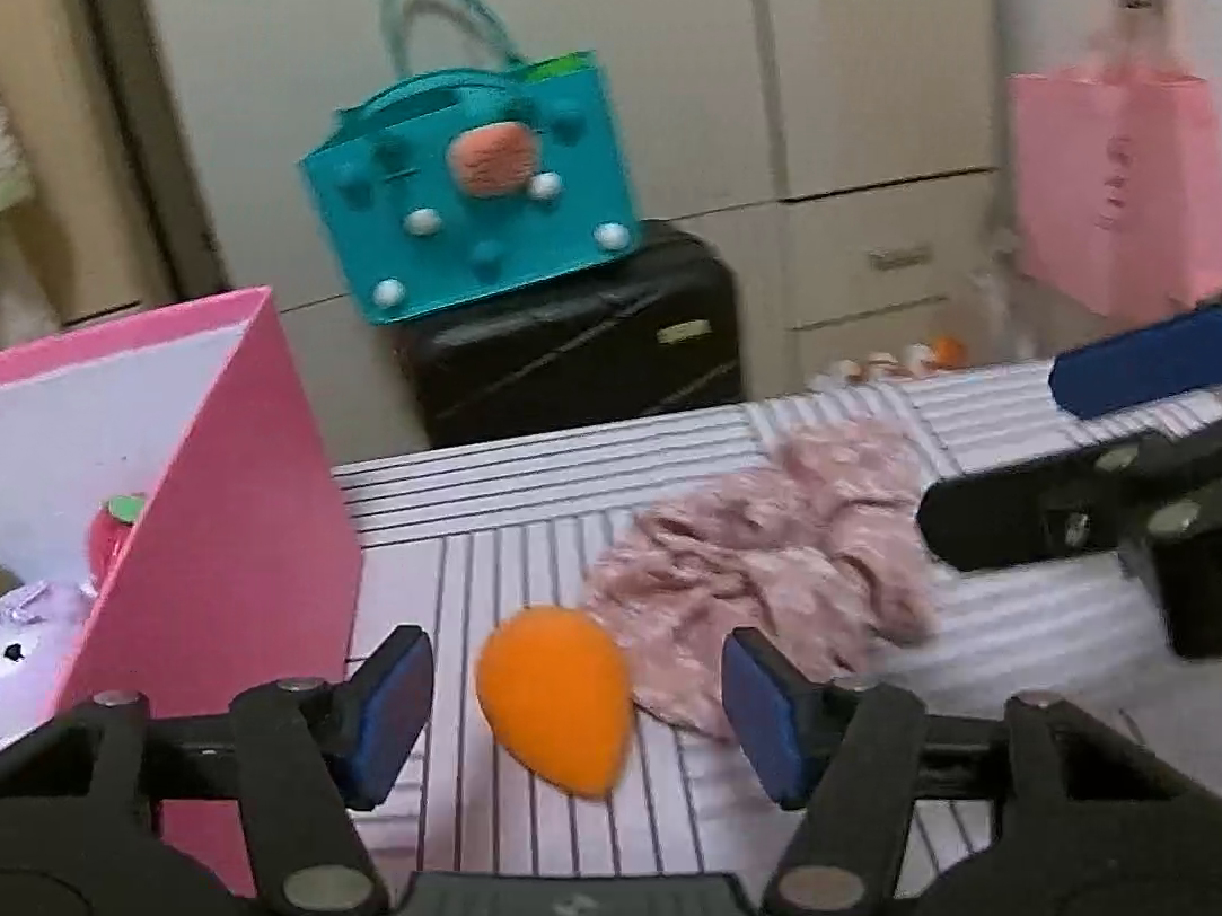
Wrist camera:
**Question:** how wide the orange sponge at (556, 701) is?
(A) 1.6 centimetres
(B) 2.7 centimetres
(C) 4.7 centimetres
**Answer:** (C)

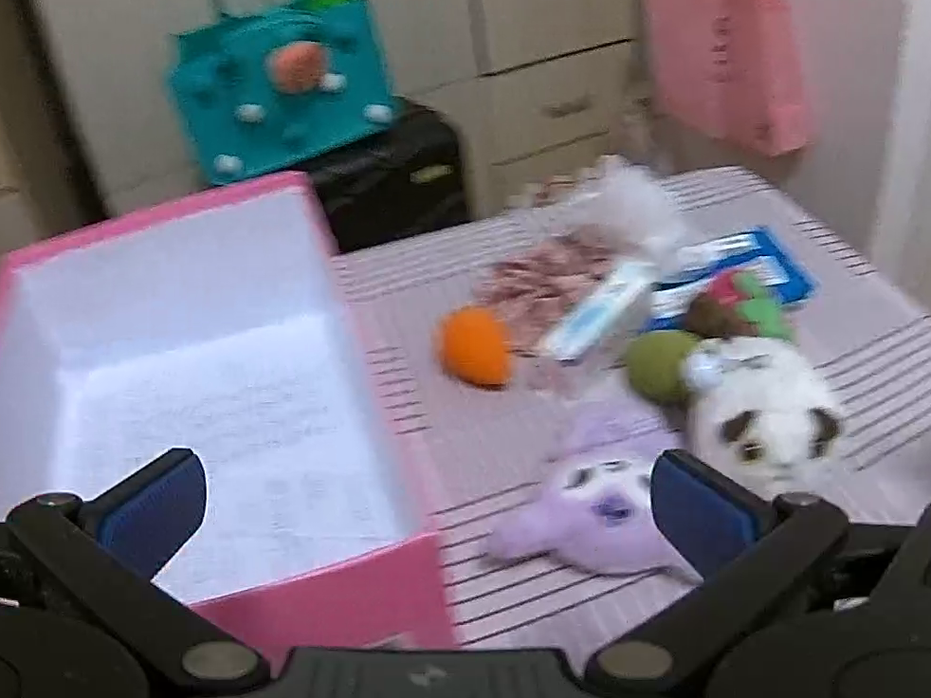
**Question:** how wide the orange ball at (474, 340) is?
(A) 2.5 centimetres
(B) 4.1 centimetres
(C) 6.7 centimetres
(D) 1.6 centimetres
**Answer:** (B)

